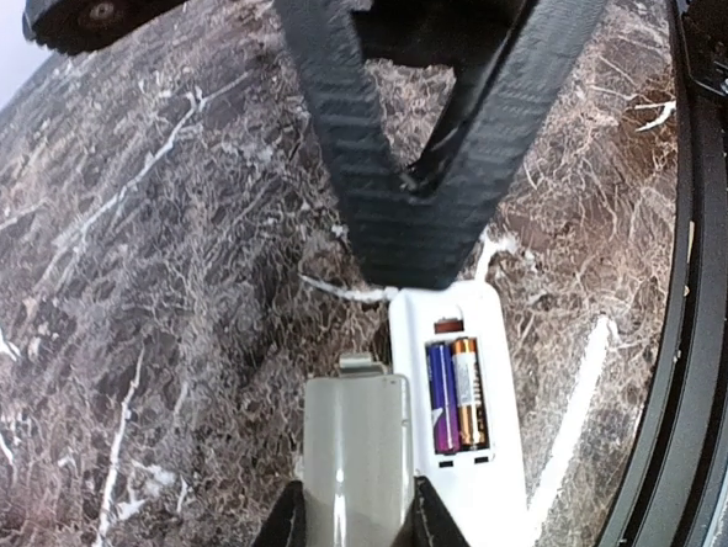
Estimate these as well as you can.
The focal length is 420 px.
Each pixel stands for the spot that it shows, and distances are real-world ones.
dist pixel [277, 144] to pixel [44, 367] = 21 cm
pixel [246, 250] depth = 22 cm
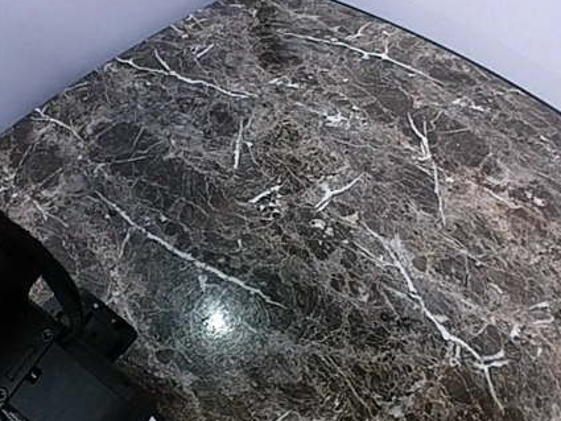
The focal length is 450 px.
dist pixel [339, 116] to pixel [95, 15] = 46 cm
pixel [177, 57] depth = 69 cm
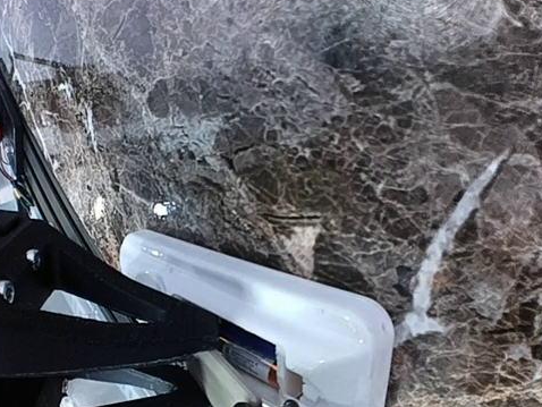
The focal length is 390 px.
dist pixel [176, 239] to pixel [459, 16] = 12 cm
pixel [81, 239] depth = 26 cm
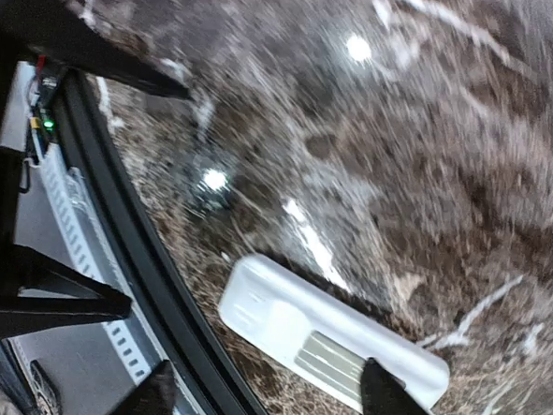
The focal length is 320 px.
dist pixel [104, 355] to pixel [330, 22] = 34 cm
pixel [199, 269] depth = 20 cm
